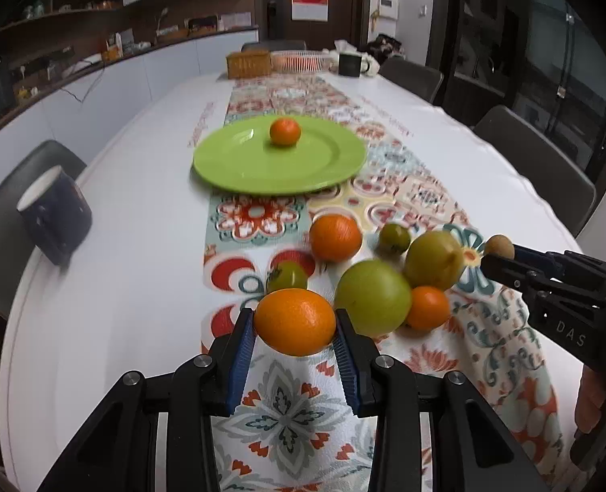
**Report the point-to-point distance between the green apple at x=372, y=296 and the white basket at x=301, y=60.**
About 93.5 centimeters, straight-line.

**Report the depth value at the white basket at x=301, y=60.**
About 73.0 centimeters from the camera.

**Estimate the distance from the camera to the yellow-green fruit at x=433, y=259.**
Depth: 15.4 centimeters.

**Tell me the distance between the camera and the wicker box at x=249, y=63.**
67.5 centimeters or so.

